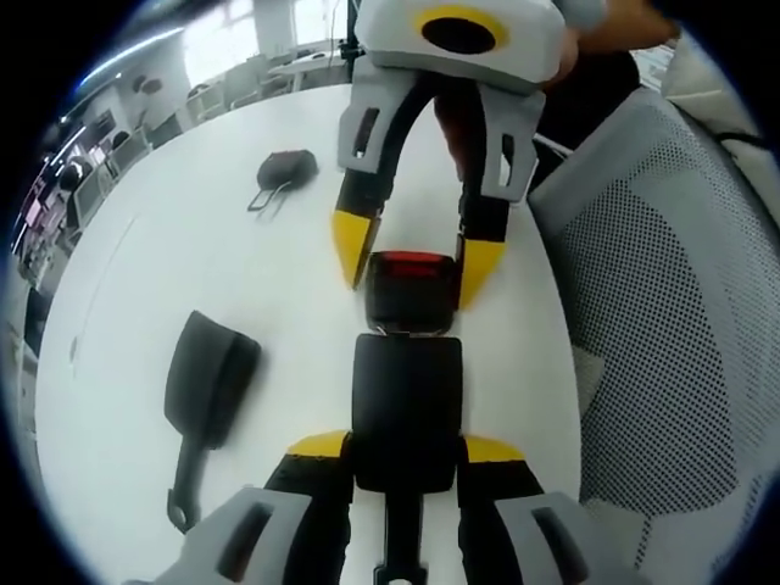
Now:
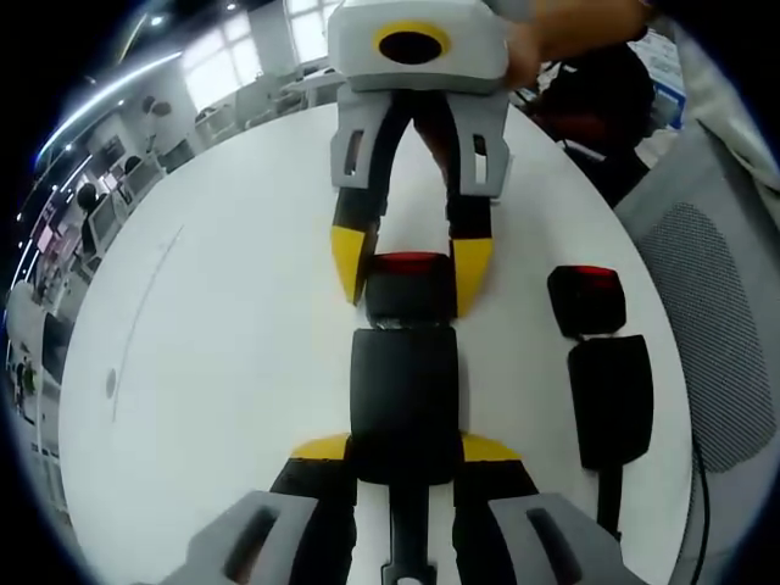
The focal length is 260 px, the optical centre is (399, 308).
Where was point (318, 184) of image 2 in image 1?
[228, 176]
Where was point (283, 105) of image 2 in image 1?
[270, 87]
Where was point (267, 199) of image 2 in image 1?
[191, 190]
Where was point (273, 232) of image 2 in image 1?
[184, 220]
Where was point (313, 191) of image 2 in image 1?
[222, 183]
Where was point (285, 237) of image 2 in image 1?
[189, 225]
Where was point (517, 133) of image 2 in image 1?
hidden
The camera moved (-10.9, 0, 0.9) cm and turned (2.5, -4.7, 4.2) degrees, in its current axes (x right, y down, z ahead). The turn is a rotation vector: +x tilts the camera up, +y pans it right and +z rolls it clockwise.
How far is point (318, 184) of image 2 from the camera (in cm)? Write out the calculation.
Match in image 1: (228, 176)
Lens distortion: too large to triangulate
Depth by eye ≈ 24.6 cm
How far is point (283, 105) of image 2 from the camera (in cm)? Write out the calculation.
Match in image 1: (270, 87)
Lens distortion: too large to triangulate
Depth by eye ≈ 149.4 cm
